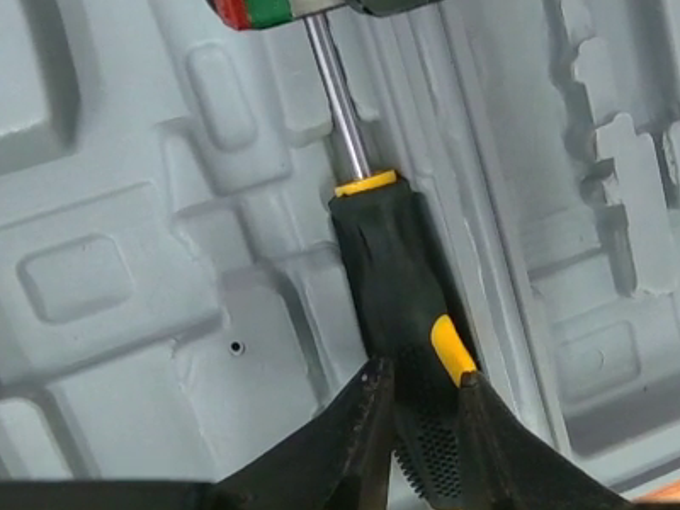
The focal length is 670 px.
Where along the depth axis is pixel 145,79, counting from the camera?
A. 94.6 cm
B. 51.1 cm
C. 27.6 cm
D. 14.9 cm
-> D. 14.9 cm
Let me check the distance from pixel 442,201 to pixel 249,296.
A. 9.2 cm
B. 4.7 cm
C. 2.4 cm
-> B. 4.7 cm
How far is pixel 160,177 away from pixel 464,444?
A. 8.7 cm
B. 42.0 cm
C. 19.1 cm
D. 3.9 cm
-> A. 8.7 cm
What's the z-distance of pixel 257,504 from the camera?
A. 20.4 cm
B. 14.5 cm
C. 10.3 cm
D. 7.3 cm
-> D. 7.3 cm
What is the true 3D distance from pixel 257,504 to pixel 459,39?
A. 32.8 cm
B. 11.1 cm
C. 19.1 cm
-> B. 11.1 cm
